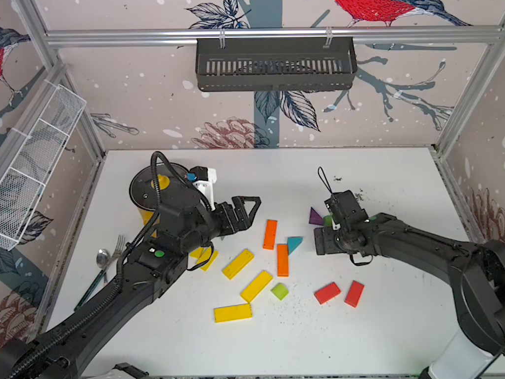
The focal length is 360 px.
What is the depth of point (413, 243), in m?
0.59
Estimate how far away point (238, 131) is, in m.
1.23
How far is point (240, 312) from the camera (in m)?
0.87
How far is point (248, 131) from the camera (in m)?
1.23
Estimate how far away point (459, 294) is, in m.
0.49
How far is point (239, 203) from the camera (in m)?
0.69
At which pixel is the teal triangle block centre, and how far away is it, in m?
(294, 241), 1.001 m
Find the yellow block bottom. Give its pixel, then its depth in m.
(240, 311), 0.872 m
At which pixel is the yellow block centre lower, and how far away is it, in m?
(263, 278), 0.934 m
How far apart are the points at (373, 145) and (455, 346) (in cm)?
80.6
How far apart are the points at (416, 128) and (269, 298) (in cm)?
76.2
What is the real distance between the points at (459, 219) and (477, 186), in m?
0.11
